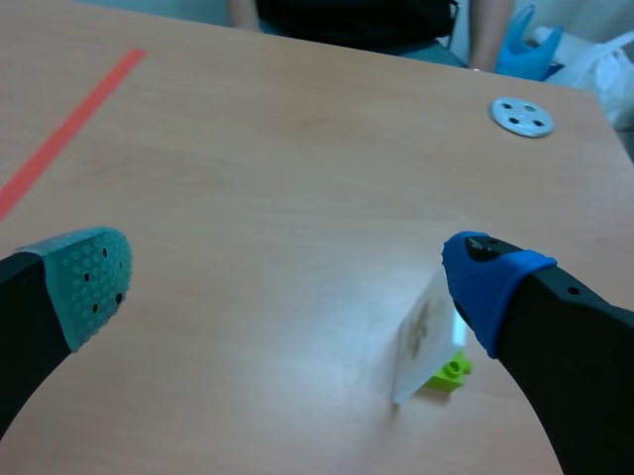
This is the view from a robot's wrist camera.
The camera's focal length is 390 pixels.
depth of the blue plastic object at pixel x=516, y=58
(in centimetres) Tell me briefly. Roughly 135.7cm.
